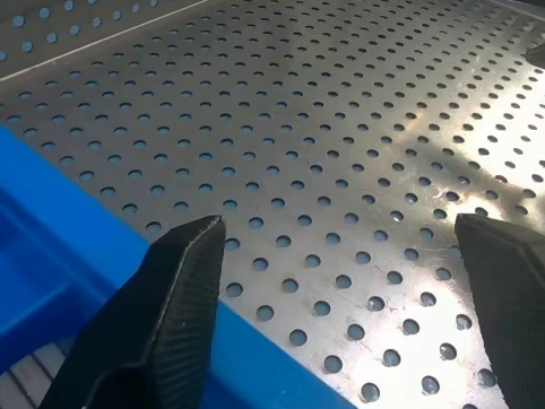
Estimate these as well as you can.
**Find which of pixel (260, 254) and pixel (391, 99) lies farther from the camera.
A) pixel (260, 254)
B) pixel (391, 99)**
B

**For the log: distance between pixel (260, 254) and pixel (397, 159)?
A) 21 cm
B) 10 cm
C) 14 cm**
B

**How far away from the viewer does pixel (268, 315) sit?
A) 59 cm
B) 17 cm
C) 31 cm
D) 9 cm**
B

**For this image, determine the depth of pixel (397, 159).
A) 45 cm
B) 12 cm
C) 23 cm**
C

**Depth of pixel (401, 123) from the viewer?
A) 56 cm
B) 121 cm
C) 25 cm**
C

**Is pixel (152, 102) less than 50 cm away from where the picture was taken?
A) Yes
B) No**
A

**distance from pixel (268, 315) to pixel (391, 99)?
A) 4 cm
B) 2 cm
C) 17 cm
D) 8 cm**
C

